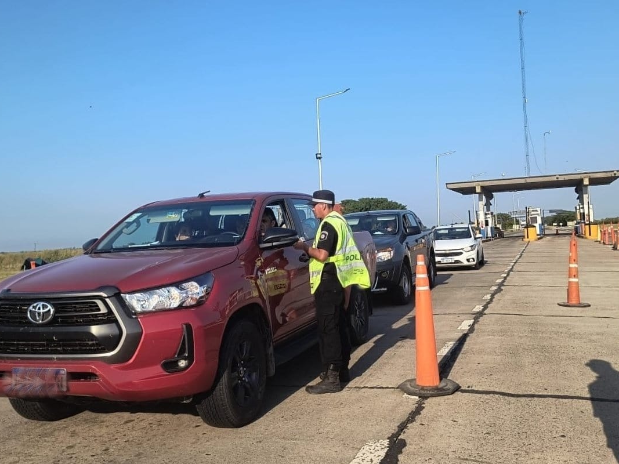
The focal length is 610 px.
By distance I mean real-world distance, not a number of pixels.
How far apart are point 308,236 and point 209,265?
2198mm

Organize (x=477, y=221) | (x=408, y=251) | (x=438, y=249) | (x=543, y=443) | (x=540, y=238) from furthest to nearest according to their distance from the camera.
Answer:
(x=477, y=221), (x=540, y=238), (x=438, y=249), (x=408, y=251), (x=543, y=443)

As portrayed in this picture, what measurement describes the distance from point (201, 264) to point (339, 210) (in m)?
2.22

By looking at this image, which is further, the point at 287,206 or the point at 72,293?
the point at 287,206

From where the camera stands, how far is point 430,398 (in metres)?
5.06

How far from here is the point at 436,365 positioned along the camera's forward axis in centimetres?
526

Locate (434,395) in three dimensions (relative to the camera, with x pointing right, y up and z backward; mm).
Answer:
(1053, -1373, -5078)

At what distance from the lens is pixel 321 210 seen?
5.64m

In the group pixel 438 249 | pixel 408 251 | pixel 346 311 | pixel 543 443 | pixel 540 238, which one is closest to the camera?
pixel 543 443

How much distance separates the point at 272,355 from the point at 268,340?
0.12 meters

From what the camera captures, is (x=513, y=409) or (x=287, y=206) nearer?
(x=513, y=409)

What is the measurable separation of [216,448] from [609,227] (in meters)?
33.4

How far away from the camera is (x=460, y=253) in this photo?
18587 mm

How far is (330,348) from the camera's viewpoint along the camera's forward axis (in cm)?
532

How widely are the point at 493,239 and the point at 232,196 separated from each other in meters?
49.6

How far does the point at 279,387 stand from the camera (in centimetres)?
578

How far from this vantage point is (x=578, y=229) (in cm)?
5452

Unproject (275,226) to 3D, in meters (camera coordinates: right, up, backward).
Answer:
(-0.34, 0.05, -6.06)

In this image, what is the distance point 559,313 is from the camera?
9.29 m

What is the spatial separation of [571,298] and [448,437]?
6.84 meters

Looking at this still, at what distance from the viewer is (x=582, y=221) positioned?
184 feet

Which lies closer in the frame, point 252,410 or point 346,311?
point 252,410

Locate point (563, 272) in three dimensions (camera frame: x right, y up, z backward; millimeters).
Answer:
(6908, -1116, -16299)
